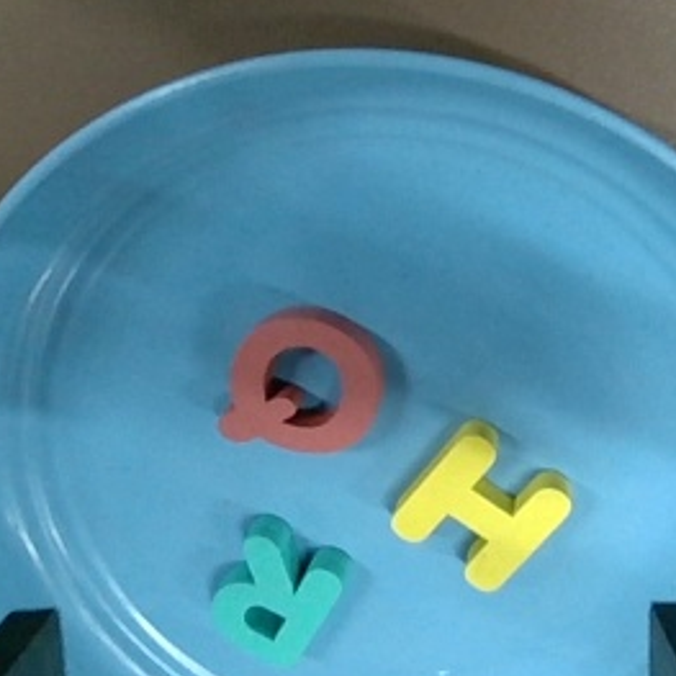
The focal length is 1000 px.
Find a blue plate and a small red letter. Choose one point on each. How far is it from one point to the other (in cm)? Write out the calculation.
Blue plate: at (559, 284), depth ≈ 20.3 cm
Small red letter: at (268, 407), depth ≈ 21.3 cm
Difference in the image plane ≈ 6.6 cm
Depth difference = 21.3 - 20.3 = 1.0 cm
Distance = √(difference in the image plane² + depth difference²) = √(6.6² + 1.0²) = 6.7 cm
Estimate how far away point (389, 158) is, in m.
0.195
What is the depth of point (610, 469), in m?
0.215
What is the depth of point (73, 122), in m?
0.209
